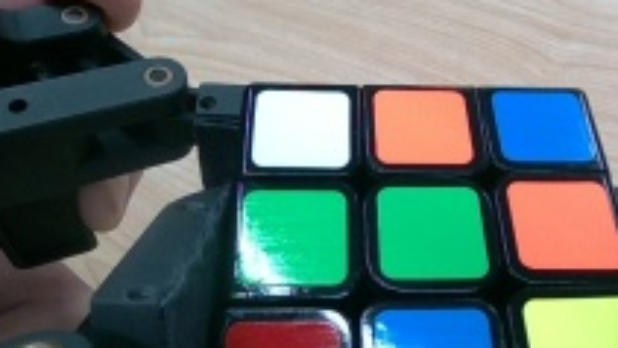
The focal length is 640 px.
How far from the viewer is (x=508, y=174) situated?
0.092 metres

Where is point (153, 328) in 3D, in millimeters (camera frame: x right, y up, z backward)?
(-15, -16, -65)

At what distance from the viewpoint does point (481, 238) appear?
86mm

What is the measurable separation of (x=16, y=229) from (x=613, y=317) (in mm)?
113

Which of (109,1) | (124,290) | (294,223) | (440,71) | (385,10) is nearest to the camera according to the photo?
(124,290)

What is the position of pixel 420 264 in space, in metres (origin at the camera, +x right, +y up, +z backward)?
(0.015, -0.012, -0.084)

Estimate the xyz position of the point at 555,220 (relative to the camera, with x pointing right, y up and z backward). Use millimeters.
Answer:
(35, -7, -88)

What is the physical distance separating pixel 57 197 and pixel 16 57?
2.8 centimetres

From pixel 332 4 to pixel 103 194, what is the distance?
0.773 ft

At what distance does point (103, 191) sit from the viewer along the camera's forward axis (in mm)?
139

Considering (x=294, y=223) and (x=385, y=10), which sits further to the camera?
(x=385, y=10)

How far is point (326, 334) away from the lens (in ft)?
0.259

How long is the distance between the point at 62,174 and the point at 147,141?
0.052 ft

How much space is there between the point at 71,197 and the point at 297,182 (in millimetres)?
61

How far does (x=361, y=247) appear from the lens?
86mm

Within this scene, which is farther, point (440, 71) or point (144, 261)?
point (440, 71)

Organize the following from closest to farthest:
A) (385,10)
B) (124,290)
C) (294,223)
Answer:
(124,290), (294,223), (385,10)

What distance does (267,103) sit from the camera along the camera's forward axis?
100mm

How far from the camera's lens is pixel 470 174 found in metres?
0.092

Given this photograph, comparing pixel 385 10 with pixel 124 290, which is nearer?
pixel 124 290

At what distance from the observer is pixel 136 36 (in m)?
0.400

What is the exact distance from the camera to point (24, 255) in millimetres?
140

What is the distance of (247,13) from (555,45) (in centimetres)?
17.9
